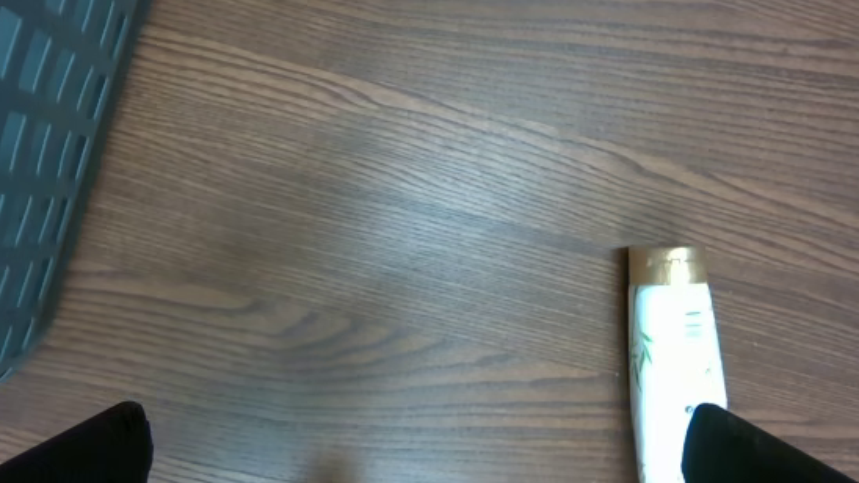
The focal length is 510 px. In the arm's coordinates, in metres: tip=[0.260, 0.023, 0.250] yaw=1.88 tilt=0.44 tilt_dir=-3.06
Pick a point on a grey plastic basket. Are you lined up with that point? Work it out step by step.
Grey plastic basket: pixel (22, 33)
Going straight down, the gripper lands at: (367, 292)
Gap right in the image ≈ -0.143 m
Gap up in the image ≈ 0.118 m
Image right, in the arm's axes = (cos(yaw), sin(yaw)) = (cos(1.88), sin(1.88)) = (-0.304, 0.953)
Image up, in the arm's axes = (-sin(yaw), cos(yaw)) = (-0.953, -0.304)
Move = gap right · image right + gap up · image up = -0.143 · (-0.304, 0.953) + 0.118 · (-0.953, -0.304) = (-0.069, -0.172) m
New position = tip + move = (0.260, 0.023) + (-0.069, -0.172) = (0.191, -0.149) m
Distance to move = √((-0.069)² + (-0.172)²) = 0.185 m
Lined up (within 0.02 m)? 0.185 ≥ 0.02, so no
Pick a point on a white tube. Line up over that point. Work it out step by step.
White tube: pixel (677, 374)
Going straight down, the gripper lands at: (367, 292)
Gap right in the image ≈ 0.200 m
Gap up in the image ≈ -0.049 m
Image right, in the arm's axes = (cos(yaw), sin(yaw)) = (cos(1.88), sin(1.88)) = (-0.304, 0.953)
Image up, in the arm's axes = (-sin(yaw), cos(yaw)) = (-0.953, -0.304)
Move = gap right · image right + gap up · image up = 0.200 · (-0.304, 0.953) + (-0.049) · (-0.953, -0.304) = (-0.014, 0.205) m
New position = tip + move = (0.260, 0.023) + (-0.014, 0.205) = (0.246, 0.228) m
Distance to move = √((-0.014)² + 0.205²) = 0.205 m
Lined up before moving (within 0.02 m)? 0.205 ≥ 0.02, so no
